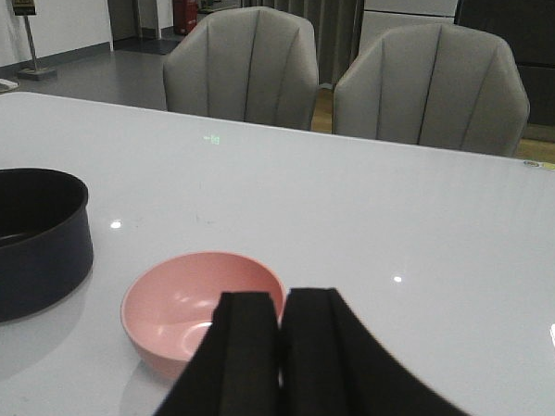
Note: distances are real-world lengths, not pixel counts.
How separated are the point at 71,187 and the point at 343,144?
0.493 meters

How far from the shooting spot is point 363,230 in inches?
23.23

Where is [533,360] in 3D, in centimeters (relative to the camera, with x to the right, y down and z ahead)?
(22.6, 13.5, 41.4)

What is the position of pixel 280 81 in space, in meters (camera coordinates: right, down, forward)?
(0.008, -0.356, 1.275)

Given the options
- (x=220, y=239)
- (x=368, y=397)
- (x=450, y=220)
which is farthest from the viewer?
(x=450, y=220)

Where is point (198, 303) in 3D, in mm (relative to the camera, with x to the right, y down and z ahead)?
(-73, 88, 424)

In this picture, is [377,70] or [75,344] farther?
[377,70]

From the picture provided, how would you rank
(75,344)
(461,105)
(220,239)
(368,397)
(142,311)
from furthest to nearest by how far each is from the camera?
1. (461,105)
2. (220,239)
3. (75,344)
4. (142,311)
5. (368,397)

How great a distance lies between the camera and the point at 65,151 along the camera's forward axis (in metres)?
0.776

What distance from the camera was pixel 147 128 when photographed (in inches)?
34.77

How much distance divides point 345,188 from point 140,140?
0.392 m

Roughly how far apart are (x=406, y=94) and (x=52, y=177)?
3.042 ft

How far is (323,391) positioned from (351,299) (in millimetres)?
409

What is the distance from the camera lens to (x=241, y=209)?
0.626m

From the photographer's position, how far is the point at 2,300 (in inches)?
16.23

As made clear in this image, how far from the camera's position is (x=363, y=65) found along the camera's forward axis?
1157 mm

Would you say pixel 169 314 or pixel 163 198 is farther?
pixel 163 198

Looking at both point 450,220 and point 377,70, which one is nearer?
point 450,220

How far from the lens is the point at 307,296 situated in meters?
0.105

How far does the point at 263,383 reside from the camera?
7.8 cm

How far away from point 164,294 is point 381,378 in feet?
1.163

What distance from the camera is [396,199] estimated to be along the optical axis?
664 millimetres

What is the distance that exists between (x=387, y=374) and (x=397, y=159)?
2.435ft
